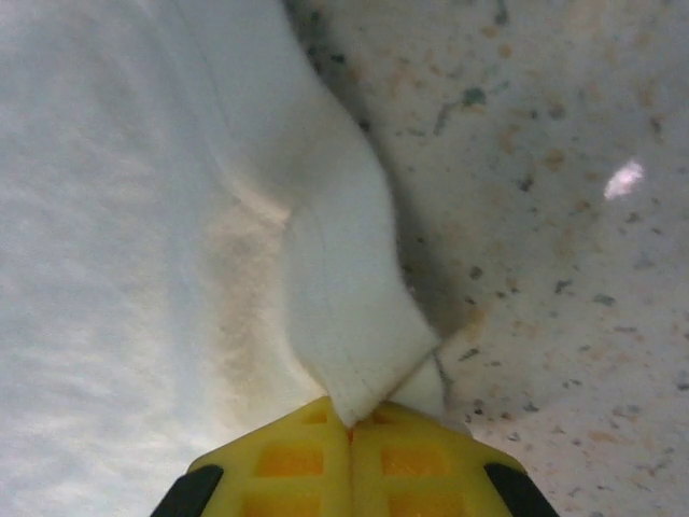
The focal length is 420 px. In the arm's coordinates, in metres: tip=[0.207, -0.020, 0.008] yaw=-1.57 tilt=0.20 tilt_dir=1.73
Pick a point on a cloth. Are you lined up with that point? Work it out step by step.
Cloth: pixel (199, 277)
Going straight down, the gripper lands at: (352, 418)
Offset right in the picture ≈ -0.029 m
Offset up in the picture ≈ 0.034 m
Picture right, in the arm's axes = (cos(yaw), sin(yaw)) = (cos(-1.57), sin(-1.57)) = (0.001, -1.000)
Picture up, in the arm's axes = (-sin(yaw), cos(yaw)) = (1.000, 0.001)
Move = offset right · picture right + offset up · picture up = -0.029 · (0.001, -1.000) + 0.034 · (1.000, 0.001) = (0.034, 0.029) m
Goal = tip + move = (0.207, -0.020) + (0.034, 0.029) = (0.241, 0.009) m
Distance to move = √(0.034² + 0.029²) = 0.045 m
Lined up (within 0.02 m)? 0.045 ≥ 0.02, so no
